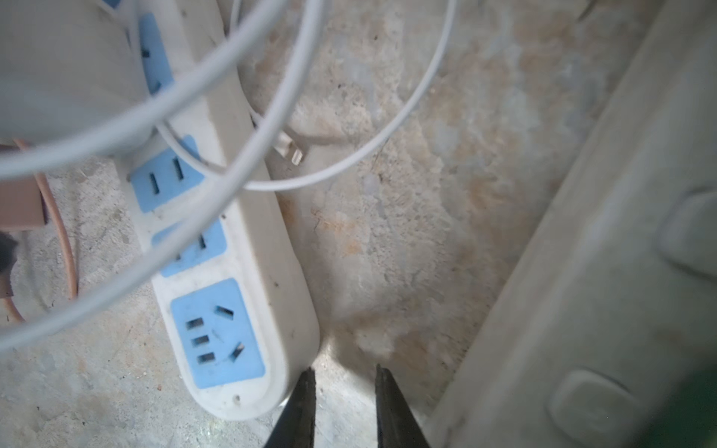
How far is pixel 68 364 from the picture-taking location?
170 mm

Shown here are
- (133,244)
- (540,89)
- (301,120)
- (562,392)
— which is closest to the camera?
(562,392)

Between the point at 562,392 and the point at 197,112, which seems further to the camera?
the point at 197,112

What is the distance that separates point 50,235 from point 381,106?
21.8 cm

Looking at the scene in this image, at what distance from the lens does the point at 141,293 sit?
14.2 cm

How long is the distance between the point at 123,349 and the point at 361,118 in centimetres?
18.3

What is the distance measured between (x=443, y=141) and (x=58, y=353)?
26.8 cm

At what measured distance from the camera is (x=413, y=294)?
98 millimetres

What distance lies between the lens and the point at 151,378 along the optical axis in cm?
14.7

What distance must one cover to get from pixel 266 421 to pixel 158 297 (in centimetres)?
7.7

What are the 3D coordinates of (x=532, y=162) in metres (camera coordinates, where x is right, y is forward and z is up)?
(0.062, 0.083, 0.024)

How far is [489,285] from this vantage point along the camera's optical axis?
9.0 centimetres

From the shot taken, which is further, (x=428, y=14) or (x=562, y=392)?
(x=428, y=14)

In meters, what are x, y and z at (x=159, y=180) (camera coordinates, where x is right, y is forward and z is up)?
(-0.068, 0.092, 0.021)

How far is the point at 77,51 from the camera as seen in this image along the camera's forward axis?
6.9 cm

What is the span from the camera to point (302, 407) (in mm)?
74

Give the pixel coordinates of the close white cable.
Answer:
(193, 216)

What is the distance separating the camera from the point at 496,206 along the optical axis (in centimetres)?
8.7
